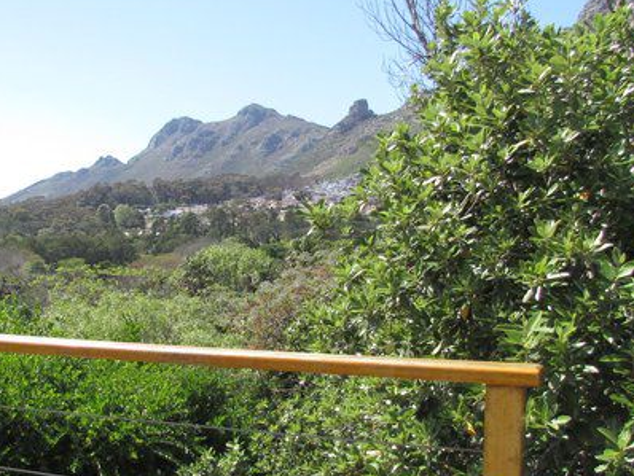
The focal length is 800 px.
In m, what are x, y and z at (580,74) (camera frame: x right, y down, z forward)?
(0.83, -0.51, 2.64)

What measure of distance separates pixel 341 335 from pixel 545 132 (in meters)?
0.97

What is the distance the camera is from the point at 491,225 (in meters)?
2.59

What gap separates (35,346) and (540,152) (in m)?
1.62

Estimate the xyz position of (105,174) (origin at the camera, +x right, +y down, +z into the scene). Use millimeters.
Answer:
(-18948, -5643, 71843)

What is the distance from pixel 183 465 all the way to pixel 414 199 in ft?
8.85

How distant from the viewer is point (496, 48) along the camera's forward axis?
2779 millimetres

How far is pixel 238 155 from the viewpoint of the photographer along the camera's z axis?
2436 inches

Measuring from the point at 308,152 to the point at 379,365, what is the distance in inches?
1818

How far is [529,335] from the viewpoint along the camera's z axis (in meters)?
2.19

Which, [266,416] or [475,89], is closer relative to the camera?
[475,89]

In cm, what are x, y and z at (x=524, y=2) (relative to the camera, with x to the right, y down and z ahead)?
(72, -81, 293)

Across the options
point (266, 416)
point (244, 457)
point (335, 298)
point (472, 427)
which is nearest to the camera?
point (472, 427)

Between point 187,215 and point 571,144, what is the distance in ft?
89.9

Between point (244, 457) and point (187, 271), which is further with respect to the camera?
point (187, 271)

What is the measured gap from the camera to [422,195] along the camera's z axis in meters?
2.61

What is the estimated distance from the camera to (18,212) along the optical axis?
97.8 feet

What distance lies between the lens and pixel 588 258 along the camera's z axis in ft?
7.49

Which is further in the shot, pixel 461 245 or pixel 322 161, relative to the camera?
pixel 322 161

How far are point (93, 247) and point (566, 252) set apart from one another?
23546 mm

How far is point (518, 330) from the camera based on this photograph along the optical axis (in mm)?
2212

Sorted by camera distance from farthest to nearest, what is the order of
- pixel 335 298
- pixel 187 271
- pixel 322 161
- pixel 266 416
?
pixel 322 161
pixel 187 271
pixel 266 416
pixel 335 298

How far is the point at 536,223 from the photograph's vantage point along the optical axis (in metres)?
2.40
